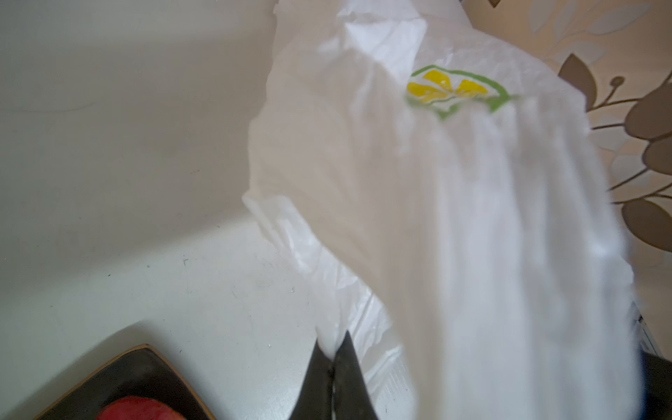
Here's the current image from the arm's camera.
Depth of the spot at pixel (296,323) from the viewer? 9.7 inches
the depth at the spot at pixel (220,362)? 8.4 inches
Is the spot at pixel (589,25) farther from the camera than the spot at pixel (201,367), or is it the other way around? the spot at pixel (589,25)
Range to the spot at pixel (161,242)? 8.6 inches
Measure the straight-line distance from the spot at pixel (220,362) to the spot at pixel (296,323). 2.9 inches
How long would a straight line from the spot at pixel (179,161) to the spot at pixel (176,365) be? 7.0 inches
